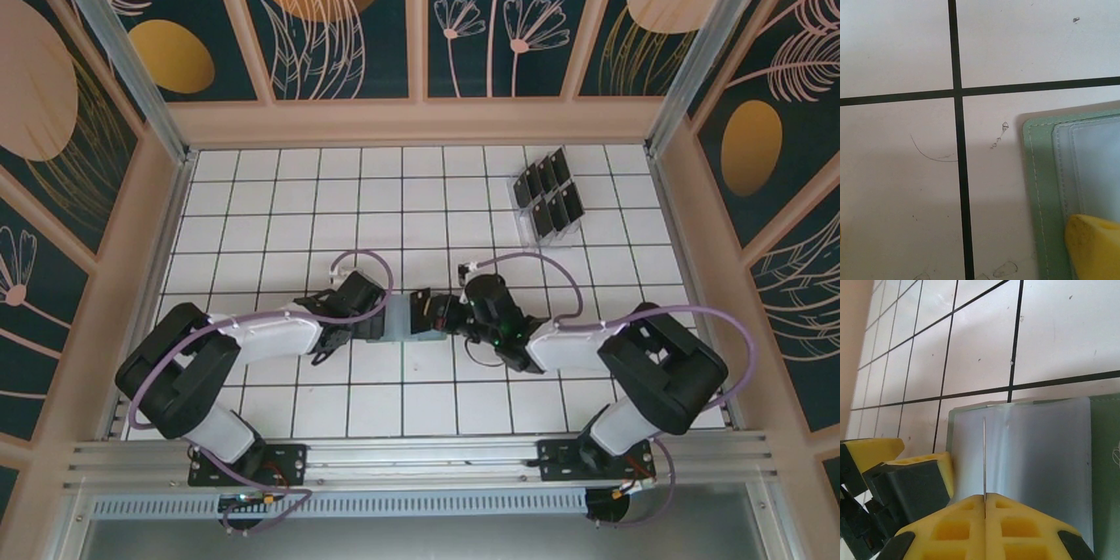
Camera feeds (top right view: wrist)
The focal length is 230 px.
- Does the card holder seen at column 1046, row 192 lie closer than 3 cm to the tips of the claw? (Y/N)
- N
